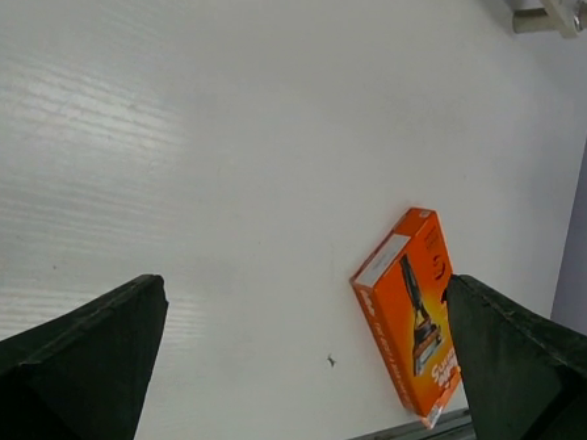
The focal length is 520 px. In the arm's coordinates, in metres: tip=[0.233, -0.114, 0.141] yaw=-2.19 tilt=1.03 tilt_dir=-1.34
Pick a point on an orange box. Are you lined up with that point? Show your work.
Orange box: at (398, 285)
Spot straight below the gripper: (92, 224)
Error right in the image ≈ 0.228 m
Error up in the image ≈ -0.081 m
Image right, in the arm's axes = (cos(yaw), sin(yaw)) = (cos(-2.19), sin(-2.19)) = (-0.580, -0.814)
Image up, in the arm's axes = (-sin(yaw), cos(yaw)) = (0.814, -0.580)
Move = error right · image right + error up · image up = 0.228 · (-0.580, -0.814) + (-0.081) · (0.814, -0.580) = (-0.198, -0.139) m
Target = tip + move = (0.233, -0.114) + (-0.198, -0.139) = (0.035, -0.253) m
Distance to move = √((-0.198)² + (-0.139)²) = 0.242 m
Lined up (within 0.02 m)? 0.242 ≥ 0.02, so no
